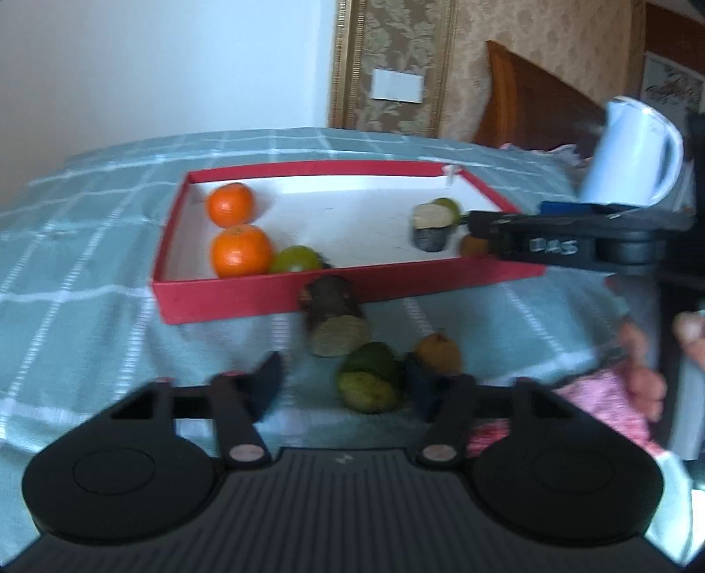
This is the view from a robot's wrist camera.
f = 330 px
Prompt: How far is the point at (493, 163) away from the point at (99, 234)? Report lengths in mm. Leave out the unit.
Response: 637

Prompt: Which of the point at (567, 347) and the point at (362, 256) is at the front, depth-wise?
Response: point at (567, 347)

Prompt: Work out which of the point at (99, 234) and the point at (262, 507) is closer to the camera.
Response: point at (262, 507)

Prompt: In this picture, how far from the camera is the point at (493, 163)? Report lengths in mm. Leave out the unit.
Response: 563

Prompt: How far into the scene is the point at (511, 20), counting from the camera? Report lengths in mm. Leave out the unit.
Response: 869

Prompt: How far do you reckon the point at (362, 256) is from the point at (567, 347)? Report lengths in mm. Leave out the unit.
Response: 172

